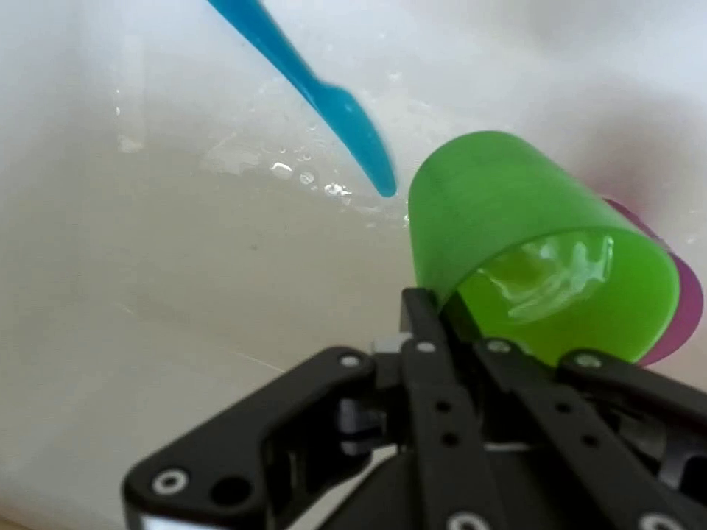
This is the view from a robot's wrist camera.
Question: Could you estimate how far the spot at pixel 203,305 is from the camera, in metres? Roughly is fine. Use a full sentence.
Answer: In this image, the depth of the spot at pixel 203,305 is roughly 0.43 metres.

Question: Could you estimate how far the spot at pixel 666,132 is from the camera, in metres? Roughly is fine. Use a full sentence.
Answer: In this image, the depth of the spot at pixel 666,132 is roughly 0.30 metres.

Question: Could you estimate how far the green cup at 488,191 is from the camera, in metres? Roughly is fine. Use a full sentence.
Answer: In this image, the depth of the green cup at 488,191 is roughly 0.17 metres.

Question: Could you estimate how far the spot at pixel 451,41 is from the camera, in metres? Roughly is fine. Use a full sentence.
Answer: In this image, the depth of the spot at pixel 451,41 is roughly 0.30 metres.

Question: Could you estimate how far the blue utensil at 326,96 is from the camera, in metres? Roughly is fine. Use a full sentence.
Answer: In this image, the depth of the blue utensil at 326,96 is roughly 0.32 metres.

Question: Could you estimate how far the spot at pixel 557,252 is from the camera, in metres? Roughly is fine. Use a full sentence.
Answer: In this image, the depth of the spot at pixel 557,252 is roughly 0.20 metres.

